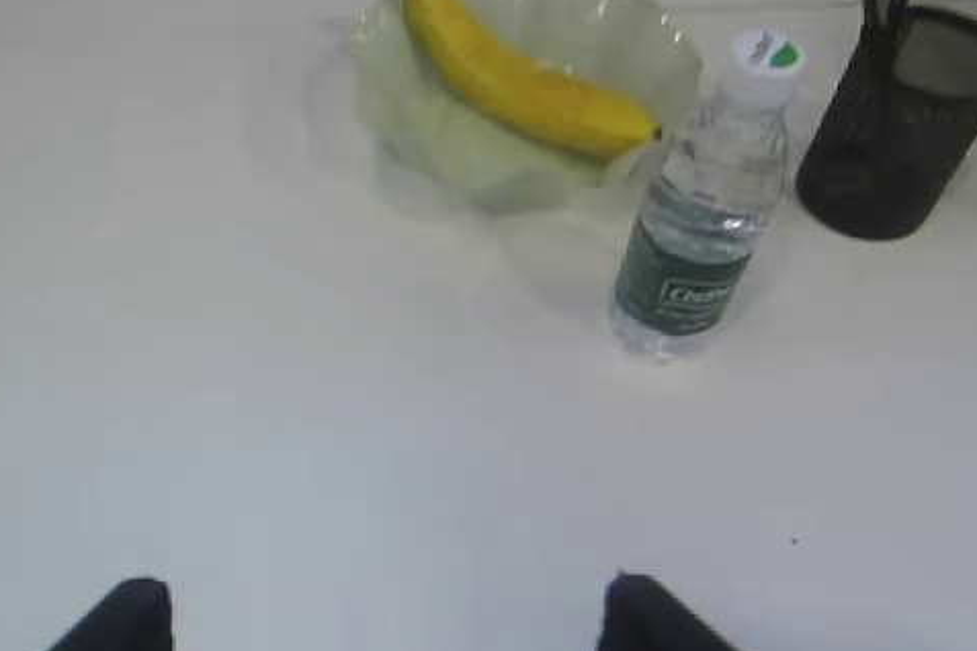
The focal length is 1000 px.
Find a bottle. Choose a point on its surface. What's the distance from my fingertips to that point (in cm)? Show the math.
Where the fingertips would meet: at (386, 649), depth ≈ 12.0 cm
Bottle: at (705, 224), depth ≈ 47.1 cm
Forward = object depth − fingertip depth = 47.1 − 12.0 = 35.1 cm
Right of the fingertips ≈ 15.5 cm
Down from the fingertips ≈ -10.6 cm
Distance = √(forward² + right² + down²) = √(35.1² + 15.5² + (-10.6)²) = 39.8 cm
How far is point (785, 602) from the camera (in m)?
0.475
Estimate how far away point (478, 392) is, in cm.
54.6
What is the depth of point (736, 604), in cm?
47.4
